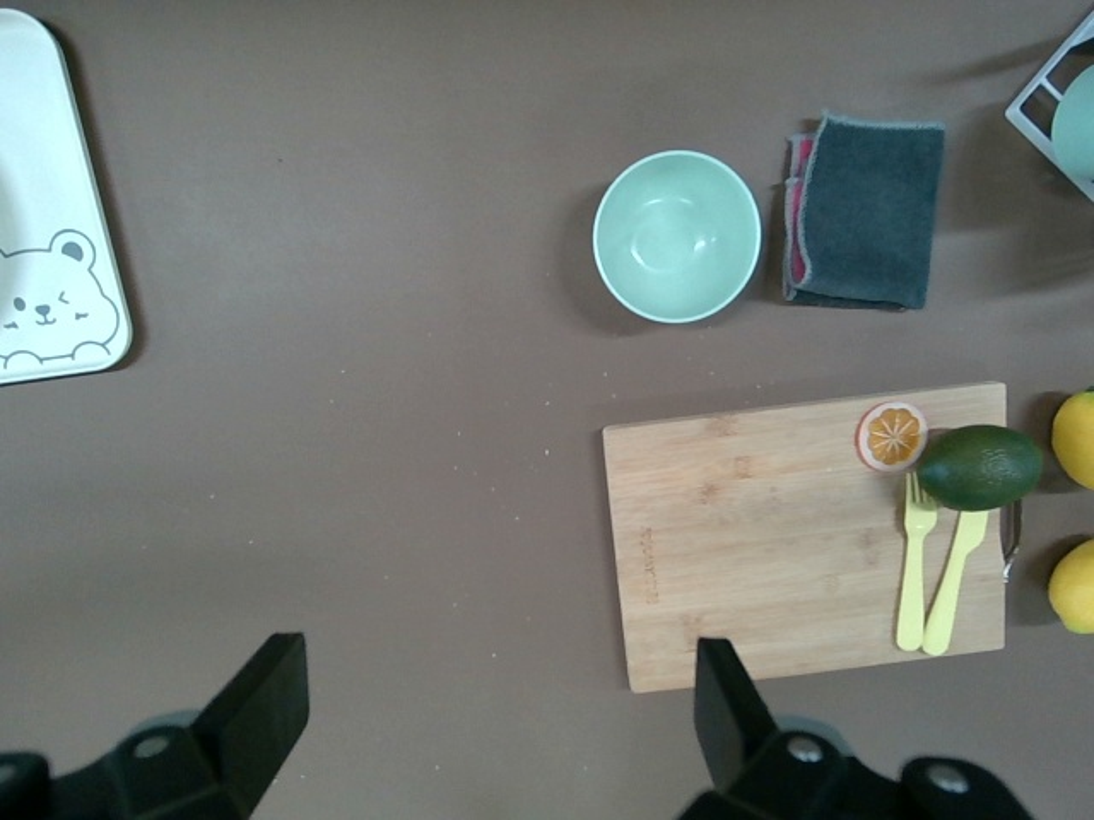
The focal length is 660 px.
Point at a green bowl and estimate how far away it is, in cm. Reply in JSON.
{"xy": [677, 217], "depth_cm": 49.9}
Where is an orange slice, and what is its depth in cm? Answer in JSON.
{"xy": [891, 439], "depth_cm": 52.8}
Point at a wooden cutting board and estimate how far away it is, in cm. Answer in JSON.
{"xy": [758, 537], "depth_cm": 54.6}
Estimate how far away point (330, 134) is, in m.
0.504
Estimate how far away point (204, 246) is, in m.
0.519
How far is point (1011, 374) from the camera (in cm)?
53.6
